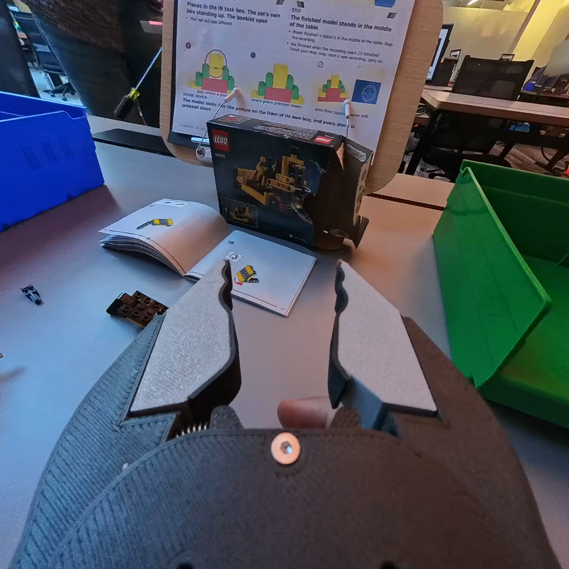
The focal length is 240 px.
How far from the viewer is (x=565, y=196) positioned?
296 millimetres

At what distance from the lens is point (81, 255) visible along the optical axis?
0.27 metres

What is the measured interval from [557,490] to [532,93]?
5.29m

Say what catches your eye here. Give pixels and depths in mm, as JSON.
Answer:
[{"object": "open instruction booklet", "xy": [215, 246], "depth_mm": 296}, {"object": "green bin", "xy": [498, 277], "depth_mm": 170}, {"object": "instruction sheet", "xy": [277, 61], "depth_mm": 303}, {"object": "black Lego assembly", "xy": [135, 308], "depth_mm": 201}]

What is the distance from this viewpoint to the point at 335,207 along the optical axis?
10.77 inches

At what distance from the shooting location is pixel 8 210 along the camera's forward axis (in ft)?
0.90

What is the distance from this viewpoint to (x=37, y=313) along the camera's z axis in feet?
0.68

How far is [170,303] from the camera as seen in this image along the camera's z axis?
9.01 inches

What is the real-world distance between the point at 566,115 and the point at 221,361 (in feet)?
7.05

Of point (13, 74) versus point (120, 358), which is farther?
point (13, 74)

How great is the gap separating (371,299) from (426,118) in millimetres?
1681

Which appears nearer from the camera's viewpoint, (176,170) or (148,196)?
(148,196)

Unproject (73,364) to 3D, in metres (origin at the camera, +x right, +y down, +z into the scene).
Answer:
(-0.158, 0.060, 0.179)

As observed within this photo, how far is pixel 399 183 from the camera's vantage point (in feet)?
1.70

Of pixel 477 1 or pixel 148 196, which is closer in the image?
pixel 148 196

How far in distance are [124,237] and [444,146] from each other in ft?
7.61

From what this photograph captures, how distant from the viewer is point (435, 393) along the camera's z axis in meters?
0.07

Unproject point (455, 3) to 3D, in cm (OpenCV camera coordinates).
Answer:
(296.9, -489.3, 415.6)
